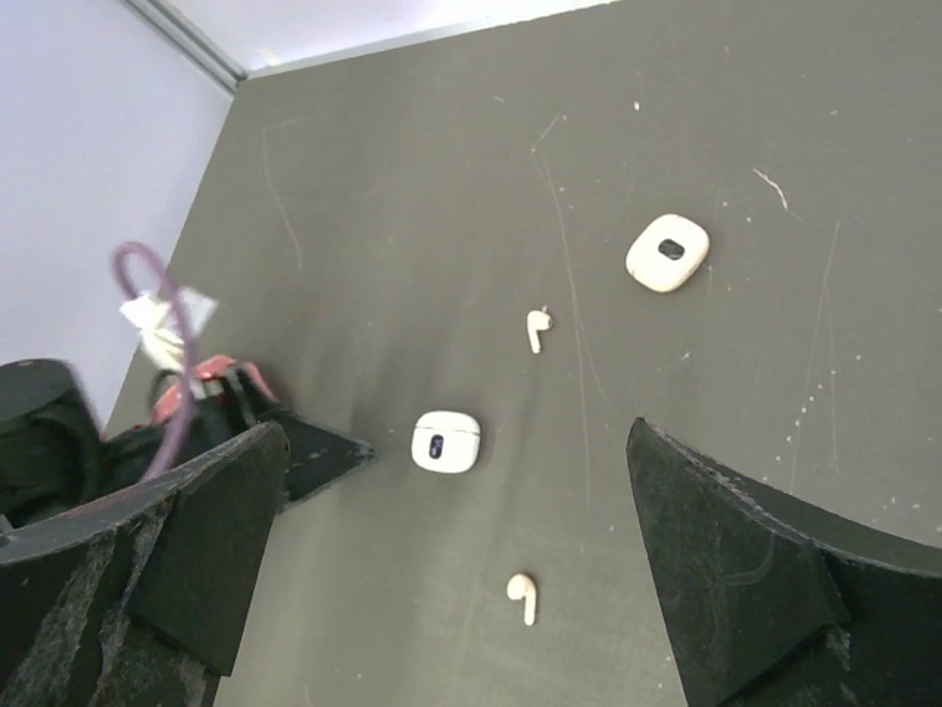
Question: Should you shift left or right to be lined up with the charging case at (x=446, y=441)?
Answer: Left, judging by the image.

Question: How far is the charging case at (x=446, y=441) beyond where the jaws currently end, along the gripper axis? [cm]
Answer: 14.7 cm along the approach axis.

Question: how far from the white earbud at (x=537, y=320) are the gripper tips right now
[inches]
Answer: The fingertips are 11.8 in from the white earbud at (x=537, y=320).

